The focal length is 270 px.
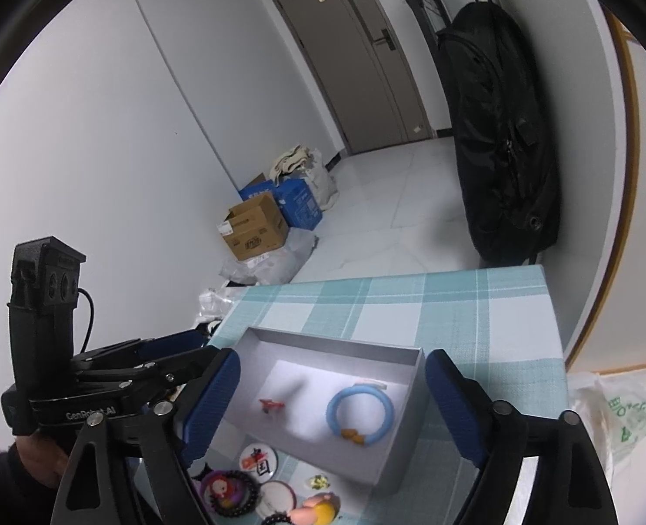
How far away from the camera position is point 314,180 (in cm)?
153.9

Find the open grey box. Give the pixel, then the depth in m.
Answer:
[397,468], 0.131 m

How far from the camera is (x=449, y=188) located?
1.298m

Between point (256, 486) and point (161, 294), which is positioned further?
point (161, 294)

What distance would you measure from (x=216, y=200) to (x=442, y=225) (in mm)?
1092

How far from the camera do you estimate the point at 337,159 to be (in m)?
2.480

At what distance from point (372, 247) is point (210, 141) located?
1005mm

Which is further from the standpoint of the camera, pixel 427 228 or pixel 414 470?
pixel 427 228

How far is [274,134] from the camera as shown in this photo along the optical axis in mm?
1704

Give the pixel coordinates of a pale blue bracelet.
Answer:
(360, 414)

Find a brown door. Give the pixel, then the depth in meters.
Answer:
(362, 64), 1.842 meters

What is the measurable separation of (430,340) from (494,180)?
0.259 metres

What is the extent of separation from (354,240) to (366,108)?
1.591 metres

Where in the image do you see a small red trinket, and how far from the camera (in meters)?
(270, 406), 0.240 meters

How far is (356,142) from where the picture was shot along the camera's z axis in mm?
2408

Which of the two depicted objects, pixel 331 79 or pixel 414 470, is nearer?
pixel 414 470

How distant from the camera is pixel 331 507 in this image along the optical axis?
0.435 ft

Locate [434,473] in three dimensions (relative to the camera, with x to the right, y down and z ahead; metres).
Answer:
(0.079, 0.152, 0.137)

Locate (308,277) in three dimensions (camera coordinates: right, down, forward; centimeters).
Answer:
(-6.2, 6.4, 117.3)

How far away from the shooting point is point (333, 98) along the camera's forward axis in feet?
7.127

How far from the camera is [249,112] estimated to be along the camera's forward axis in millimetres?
1487
